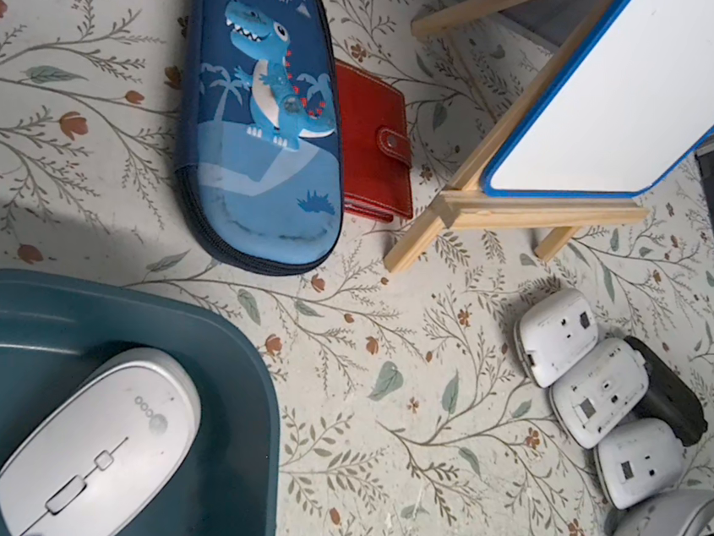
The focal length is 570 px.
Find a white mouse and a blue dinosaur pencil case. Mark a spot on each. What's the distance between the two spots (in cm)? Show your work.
White mouse: at (100, 457), depth ~ 24.8 cm
Blue dinosaur pencil case: at (258, 130), depth ~ 34.1 cm
Offset across the image ~ 16.4 cm
Depth offset = 34.1 - 24.8 = 9.3 cm
Distance = sqrt(offset across the image**2 + depth offset**2) = sqrt(16.4**2 + 9.3**2) = 18.9 cm
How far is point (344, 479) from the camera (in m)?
0.348
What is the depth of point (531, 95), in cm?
32.1
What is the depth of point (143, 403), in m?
0.261
